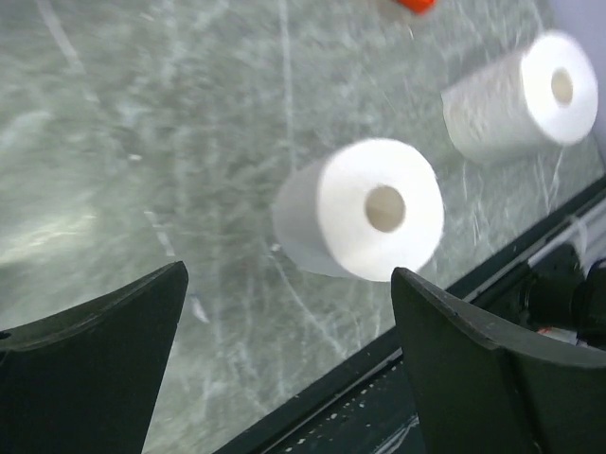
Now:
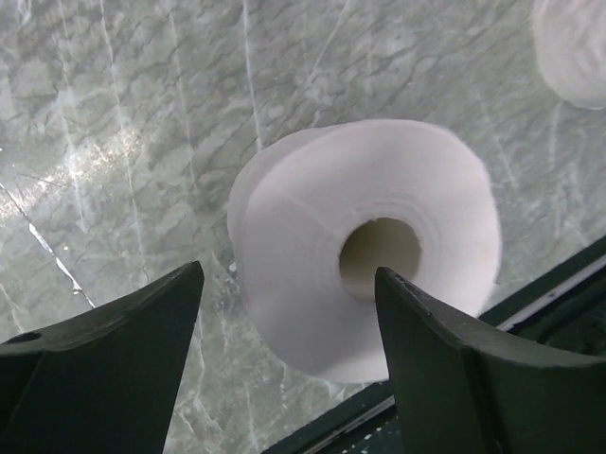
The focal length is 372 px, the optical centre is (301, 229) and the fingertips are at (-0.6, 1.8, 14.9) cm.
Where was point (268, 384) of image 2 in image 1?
[294, 340]
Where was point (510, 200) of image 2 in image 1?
[444, 217]
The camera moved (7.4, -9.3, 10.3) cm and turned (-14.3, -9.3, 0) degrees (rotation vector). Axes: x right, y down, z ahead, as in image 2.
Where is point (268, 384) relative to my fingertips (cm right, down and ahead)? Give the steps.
Match in image 1: (294, 340)
Lens distortion: small
With the camera's turn undone = (294, 340) rotated by (14.3, 9.3, 0) degrees = (354, 244)
Shift in y = 244 - 384 = -140 px
Pixels from centre = 244 - 229 = 15 px
Depth = (focal length * move down - pixels from centre * move ahead) / shift = (372 * (-9.3) - 15 * 10.3) / (-140) = (-3459.6 - 154.5) / (-140) = -3614.1 / (-140) = 25.8 cm
Right of the camera = (x - centre x) * depth / focal length = (268 - 301) * 25.8 / 372 = -2.3 cm
Down from the camera = (y - centre y) * depth / focal length = (384 - 229) * 25.8 / 372 = 10.8 cm
From the fingertips = (right, down, depth) - fingertips = (-2.3, 10.8, 25.8) - (-0.6, 1.8, 14.9) = (-1.7, 9.0, 10.9) cm
Between the fingers? no
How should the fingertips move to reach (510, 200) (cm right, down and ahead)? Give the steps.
Match in image 1: (444, 217)
Lens distortion: small
With the camera's turn undone = (444, 217) rotated by (14.3, 9.3, 0) degrees = (527, 116)
Shift in y = 116 - 200 = -84 px
Pixels from centre = 116 - 229 = -113 px
Depth = (focal length * move down - pixels from centre * move ahead) / shift = (372 * (-9.3) - (-113) * 10.3) / (-84) = (-3459.6 - (-1163.9)) / (-84) = -2295.7 / (-84) = 27.3 cm
Right of the camera ≈ 15.5 cm
Down from the camera ≈ -2.2 cm
From the fingertips = (right, down, depth) - fingertips = (15.5, -2.2, 27.3) - (-0.6, 1.8, 14.9) = (16.1, -4.0, 12.4) cm
Between the fingers? no
